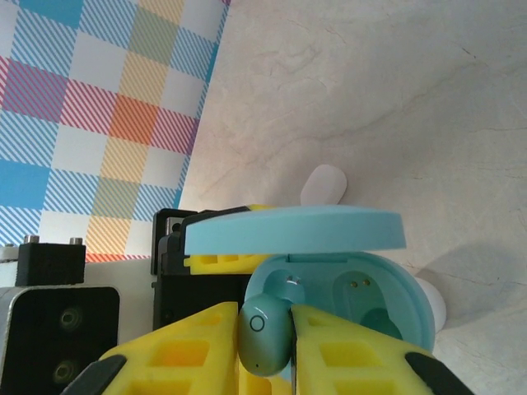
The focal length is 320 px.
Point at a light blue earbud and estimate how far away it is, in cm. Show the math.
Pixel: (266, 329)
Edge pixels: (265, 294), (265, 375)
Span in the image = 375 − 294 = 81 px
True span ≈ 2.0 cm
Distance = focal length × true span / span in the image = 320 × 2.0 / 81 = 7.9 cm
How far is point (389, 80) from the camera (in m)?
0.334
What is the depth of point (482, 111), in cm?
26.0
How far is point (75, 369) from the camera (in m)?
0.115
